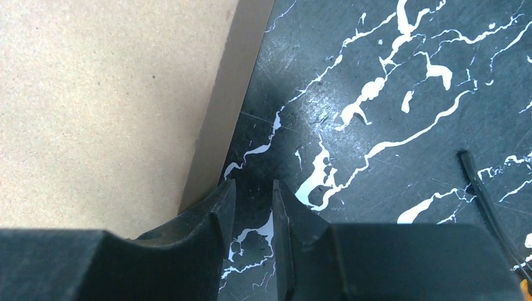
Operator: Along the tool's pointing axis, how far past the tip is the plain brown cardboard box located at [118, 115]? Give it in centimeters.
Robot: It's 2.4 cm.
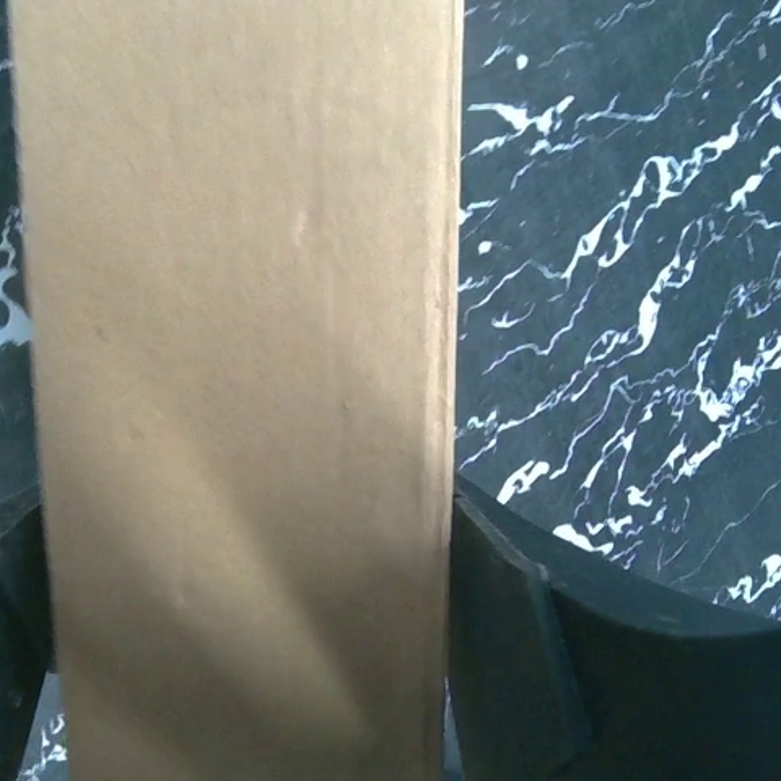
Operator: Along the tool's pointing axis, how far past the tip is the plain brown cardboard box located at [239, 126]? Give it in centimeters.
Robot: It's 1.5 cm.
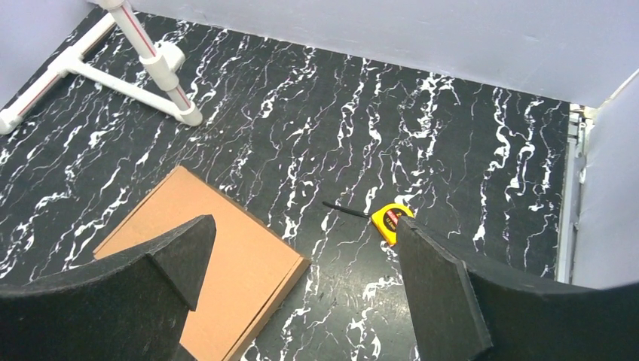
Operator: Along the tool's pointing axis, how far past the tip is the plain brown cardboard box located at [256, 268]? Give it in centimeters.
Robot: It's 11.7 cm.
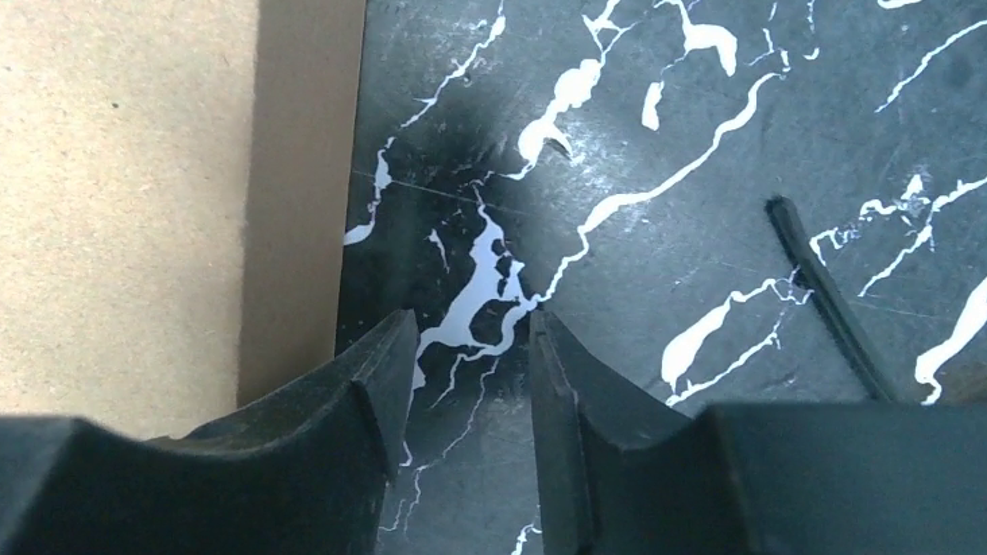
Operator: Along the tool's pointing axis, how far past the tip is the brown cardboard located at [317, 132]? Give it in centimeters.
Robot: It's 1.2 cm.
